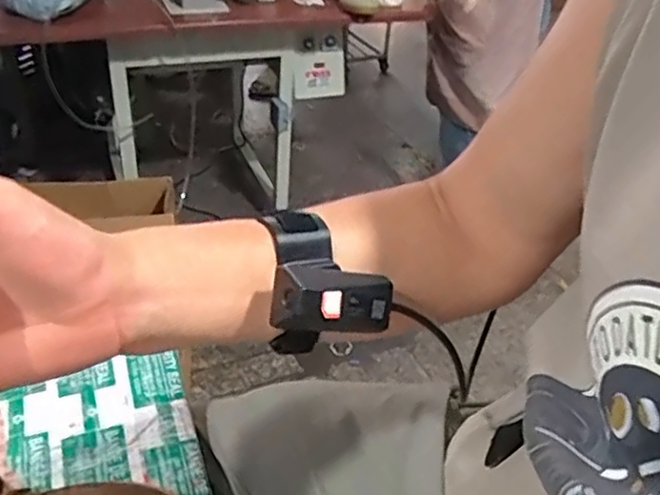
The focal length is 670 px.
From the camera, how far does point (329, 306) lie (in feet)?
1.130

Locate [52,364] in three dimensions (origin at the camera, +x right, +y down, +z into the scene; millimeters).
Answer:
(-138, 58, 329)

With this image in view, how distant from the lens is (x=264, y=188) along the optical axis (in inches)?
90.90

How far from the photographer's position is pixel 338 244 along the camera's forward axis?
41.2cm

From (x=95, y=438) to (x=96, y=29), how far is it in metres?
1.190

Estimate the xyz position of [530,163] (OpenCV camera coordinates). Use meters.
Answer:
(0.113, -0.048, 0.378)

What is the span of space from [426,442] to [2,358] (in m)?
0.343

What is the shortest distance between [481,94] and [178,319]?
1.546m

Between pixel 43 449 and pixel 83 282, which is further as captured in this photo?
pixel 43 449

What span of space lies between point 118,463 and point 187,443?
0.203 feet

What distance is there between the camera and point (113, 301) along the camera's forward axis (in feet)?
1.059

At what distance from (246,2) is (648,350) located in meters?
1.613

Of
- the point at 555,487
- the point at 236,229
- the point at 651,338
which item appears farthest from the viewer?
the point at 236,229

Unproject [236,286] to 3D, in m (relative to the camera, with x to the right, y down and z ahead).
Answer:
(-0.052, 0.021, 0.368)

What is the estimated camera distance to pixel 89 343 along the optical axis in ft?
1.078

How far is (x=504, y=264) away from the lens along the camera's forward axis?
0.418 meters

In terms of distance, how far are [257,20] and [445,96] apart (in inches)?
21.97

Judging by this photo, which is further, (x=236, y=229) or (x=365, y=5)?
(x=365, y=5)

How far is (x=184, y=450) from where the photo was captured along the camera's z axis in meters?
0.604

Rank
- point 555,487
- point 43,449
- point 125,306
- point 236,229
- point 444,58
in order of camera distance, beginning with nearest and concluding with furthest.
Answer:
point 555,487
point 125,306
point 236,229
point 43,449
point 444,58

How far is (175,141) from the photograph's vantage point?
2.561 m

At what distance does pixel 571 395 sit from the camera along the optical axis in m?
0.345

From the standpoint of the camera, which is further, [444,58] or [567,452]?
[444,58]
